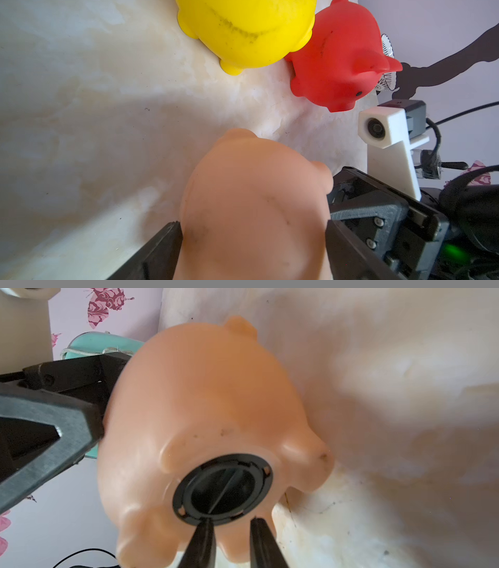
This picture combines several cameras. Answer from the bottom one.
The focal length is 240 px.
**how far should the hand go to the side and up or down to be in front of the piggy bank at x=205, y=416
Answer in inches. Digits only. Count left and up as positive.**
0.4, 1.8

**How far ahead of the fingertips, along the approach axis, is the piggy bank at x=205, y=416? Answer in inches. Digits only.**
0.3

